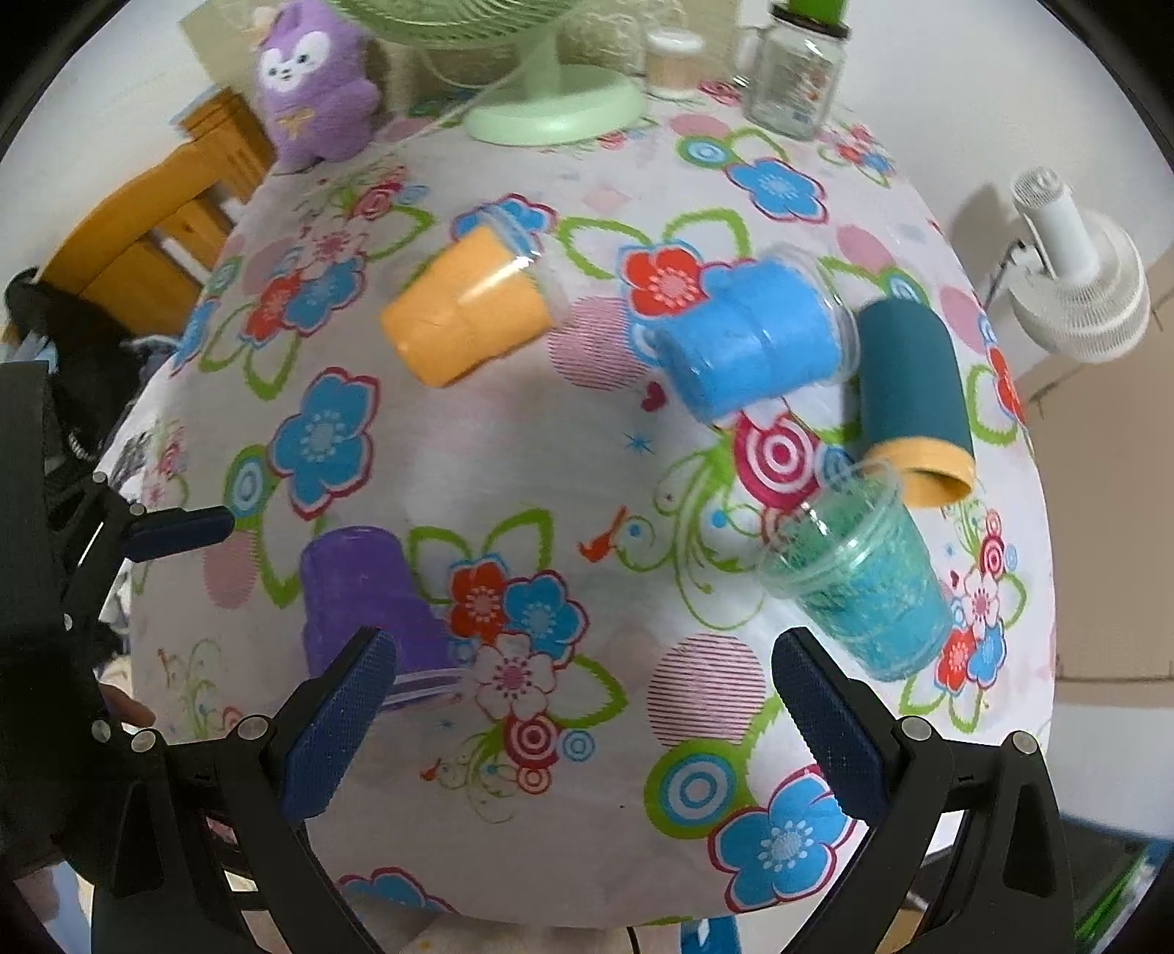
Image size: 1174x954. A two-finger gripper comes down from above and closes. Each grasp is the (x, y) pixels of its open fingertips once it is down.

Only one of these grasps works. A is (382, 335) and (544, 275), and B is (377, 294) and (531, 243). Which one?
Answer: A

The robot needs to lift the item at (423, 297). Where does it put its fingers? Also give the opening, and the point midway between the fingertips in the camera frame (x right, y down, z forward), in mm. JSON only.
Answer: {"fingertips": [[382, 341], [542, 272]], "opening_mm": 90, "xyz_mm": [-62, -101, 209]}

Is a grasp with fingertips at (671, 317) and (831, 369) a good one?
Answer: No

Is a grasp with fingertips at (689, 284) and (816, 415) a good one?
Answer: Yes

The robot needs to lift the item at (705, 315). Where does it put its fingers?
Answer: [[719, 283], [803, 398]]

